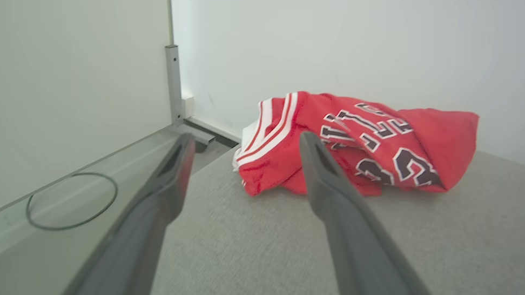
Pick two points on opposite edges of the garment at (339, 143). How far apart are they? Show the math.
Actual size: about 27.4 cm
Edges: (243, 143), (475, 143)
Apparent size = 475 - 243 = 232 px
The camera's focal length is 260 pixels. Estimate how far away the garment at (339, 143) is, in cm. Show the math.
Distance = focal length * actual size / apparent size = 260 * 27.4 / 232 = 30.7 cm
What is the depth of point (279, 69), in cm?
79.3
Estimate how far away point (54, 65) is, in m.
0.63
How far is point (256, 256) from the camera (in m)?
0.26
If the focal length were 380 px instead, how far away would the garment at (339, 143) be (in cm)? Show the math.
Distance = focal length * actual size / apparent size = 380 * 27.4 / 232 = 44.9 cm
